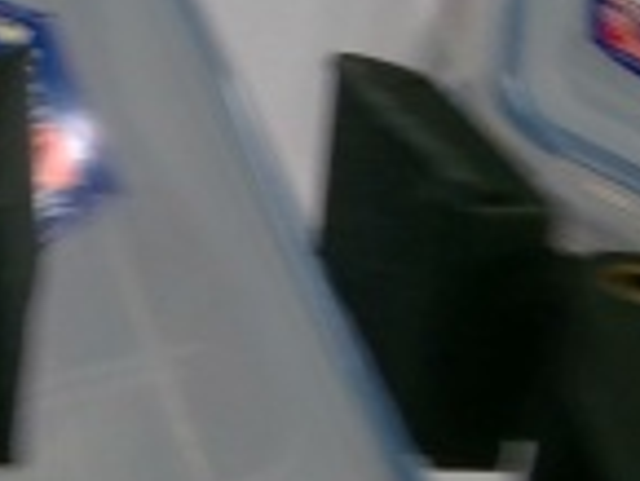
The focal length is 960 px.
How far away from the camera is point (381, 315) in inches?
3.85

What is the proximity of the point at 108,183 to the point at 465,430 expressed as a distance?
100 mm

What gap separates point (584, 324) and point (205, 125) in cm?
12.4

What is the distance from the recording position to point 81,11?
0.184 meters

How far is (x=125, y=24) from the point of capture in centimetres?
18.9

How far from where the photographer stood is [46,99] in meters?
0.170

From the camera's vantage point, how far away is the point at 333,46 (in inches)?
12.58

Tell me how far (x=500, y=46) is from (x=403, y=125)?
0.189 m

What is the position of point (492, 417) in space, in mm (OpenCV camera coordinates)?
(14, 15, 91)

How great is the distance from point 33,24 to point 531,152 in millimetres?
142

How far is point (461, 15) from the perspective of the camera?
317 millimetres

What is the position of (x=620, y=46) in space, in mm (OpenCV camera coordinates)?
(85, -57, 296)

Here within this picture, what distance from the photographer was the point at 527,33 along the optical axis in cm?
28.1

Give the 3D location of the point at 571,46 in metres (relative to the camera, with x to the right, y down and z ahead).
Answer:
(0.069, -0.055, 0.286)

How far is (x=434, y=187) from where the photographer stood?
0.286 ft

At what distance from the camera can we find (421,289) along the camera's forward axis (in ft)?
0.293
